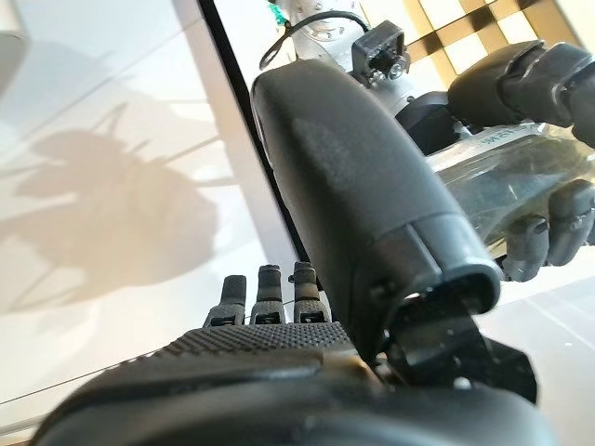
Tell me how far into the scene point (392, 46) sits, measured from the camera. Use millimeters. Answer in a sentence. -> The camera is separated from point (392, 46) by 211 millimeters.
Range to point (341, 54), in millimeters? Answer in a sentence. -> The estimated depth of point (341, 54) from the camera is 271 millimeters.
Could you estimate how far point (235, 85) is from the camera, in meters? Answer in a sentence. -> Point (235, 85) has a depth from the camera of 0.401 meters.
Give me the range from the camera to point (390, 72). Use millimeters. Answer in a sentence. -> The camera is separated from point (390, 72) by 219 millimeters.
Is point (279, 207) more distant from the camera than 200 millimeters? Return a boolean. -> True
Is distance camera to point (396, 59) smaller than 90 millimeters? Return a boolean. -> False
